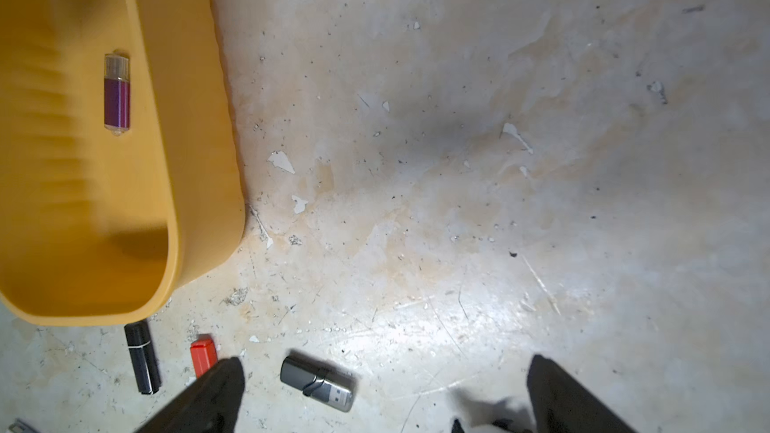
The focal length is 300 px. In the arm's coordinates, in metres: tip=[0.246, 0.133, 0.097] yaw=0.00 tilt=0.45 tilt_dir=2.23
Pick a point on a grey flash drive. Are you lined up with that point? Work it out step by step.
Grey flash drive: pixel (316, 383)
Spot straight below the gripper: (415, 280)
Gap right in the picture ≈ -0.063 m
Gap up in the picture ≈ -0.071 m
Picture right, in the arm's axes = (cos(yaw), sin(yaw)) = (cos(0.00), sin(0.00)) = (1.000, 0.000)
Picture up, in the arm's axes = (-sin(yaw), cos(yaw)) = (0.000, 1.000)
Move = gap right × picture right + gap up × picture up = -0.063 × (1.000, 0.000) + (-0.071) × (0.000, 1.000) = (-0.063, -0.071) m
Target = tip + move = (0.246, 0.133) + (-0.063, -0.071) = (0.183, 0.062) m
Distance to move = √((-0.063)² + (-0.071)²) = 0.095 m
Lined up (within 0.02 m)? 0.095 ≥ 0.02, so no
